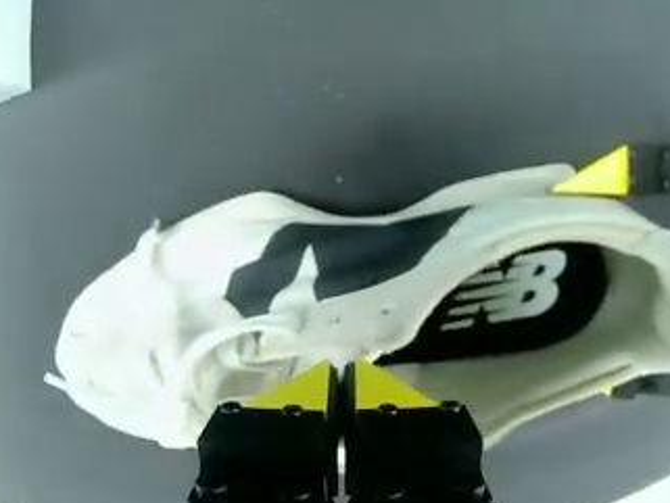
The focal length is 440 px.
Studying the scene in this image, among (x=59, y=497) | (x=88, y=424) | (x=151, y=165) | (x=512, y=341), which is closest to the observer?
(x=512, y=341)

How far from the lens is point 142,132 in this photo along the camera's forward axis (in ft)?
0.691

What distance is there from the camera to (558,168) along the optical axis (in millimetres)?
203

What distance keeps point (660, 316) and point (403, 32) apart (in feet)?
0.567

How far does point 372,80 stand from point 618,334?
0.532 ft

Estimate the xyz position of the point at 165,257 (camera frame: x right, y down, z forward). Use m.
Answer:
(-0.072, 0.004, 0.180)

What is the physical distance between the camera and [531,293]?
185 mm

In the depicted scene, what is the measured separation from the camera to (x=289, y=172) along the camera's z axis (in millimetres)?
212

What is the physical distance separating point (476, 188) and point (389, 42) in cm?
8.4

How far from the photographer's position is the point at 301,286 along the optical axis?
0.152m

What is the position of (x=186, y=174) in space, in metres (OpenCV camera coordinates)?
(-0.076, -0.038, 0.215)

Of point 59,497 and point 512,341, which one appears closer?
point 512,341

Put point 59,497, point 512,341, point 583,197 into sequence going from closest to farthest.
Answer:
point 583,197 < point 512,341 < point 59,497

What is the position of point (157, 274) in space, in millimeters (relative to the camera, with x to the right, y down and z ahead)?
(-76, 11, 178)

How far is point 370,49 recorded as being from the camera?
0.649 feet

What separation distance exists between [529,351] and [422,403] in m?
0.115

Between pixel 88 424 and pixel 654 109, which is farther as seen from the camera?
pixel 88 424

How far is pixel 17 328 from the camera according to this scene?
0.794 feet

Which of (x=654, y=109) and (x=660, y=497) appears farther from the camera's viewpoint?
(x=660, y=497)

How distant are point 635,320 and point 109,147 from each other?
0.266m

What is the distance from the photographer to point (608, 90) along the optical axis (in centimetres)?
19.6

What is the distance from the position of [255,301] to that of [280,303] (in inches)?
0.49

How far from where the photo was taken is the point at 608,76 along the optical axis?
19.4cm
